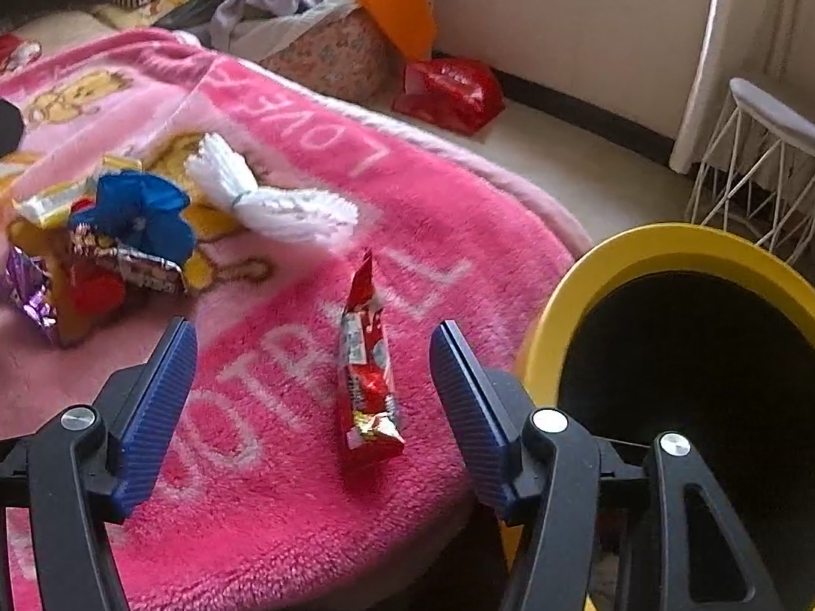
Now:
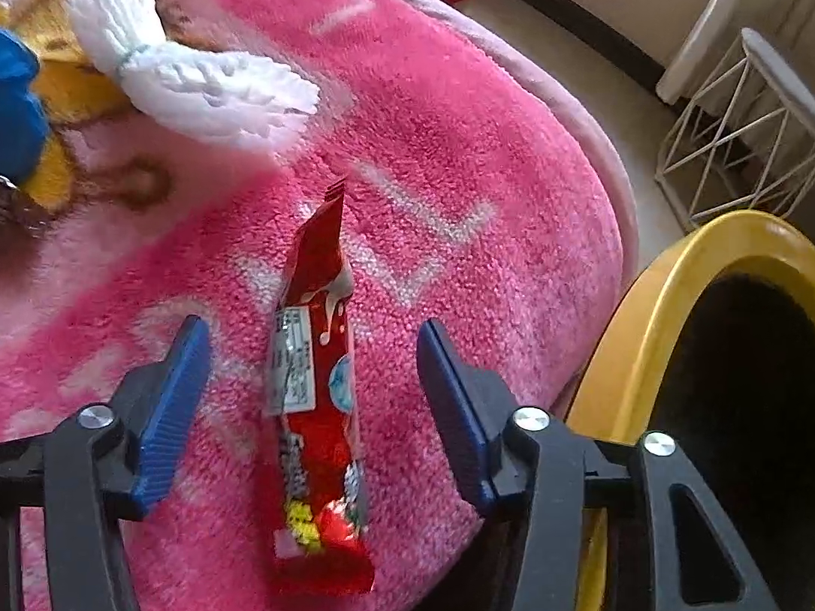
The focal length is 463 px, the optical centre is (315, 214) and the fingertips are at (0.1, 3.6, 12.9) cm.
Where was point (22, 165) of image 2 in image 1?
[181, 260]
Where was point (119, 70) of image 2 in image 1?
[233, 206]
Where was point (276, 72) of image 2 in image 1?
[331, 200]
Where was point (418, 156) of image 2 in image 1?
[421, 240]
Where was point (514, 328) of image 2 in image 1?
[488, 327]
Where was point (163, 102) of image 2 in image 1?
[265, 222]
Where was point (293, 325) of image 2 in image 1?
[351, 321]
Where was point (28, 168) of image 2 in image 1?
[184, 262]
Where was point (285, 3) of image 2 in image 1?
[331, 156]
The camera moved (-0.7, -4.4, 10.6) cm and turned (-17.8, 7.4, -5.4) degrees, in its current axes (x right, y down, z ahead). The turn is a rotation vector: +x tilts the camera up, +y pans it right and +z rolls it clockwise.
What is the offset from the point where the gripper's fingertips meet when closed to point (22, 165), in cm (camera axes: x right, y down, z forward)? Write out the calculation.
Match in image 1: (181, 260)
Lens distortion: too large to triangulate
Depth ≈ 13.6 cm
Right of the camera ≈ -10.1 cm
Down from the camera ≈ -1.7 cm
Offset = (right, down, depth) - fingertips = (-10.1, -1.7, 13.6) - (0.1, 3.6, 12.9) = (-10.2, -5.3, 0.7) cm
Between the fingers? no
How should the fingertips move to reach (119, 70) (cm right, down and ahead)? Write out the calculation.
Match in image 1: (233, 206)
Lens distortion: too large to triangulate
Depth ≈ 16.5 cm
Right of the camera ≈ -7.8 cm
Down from the camera ≈ -5.7 cm
Offset = (right, down, depth) - fingertips = (-7.8, -5.7, 16.5) - (0.1, 3.6, 12.9) = (-7.9, -9.3, 3.6) cm
Between the fingers? no
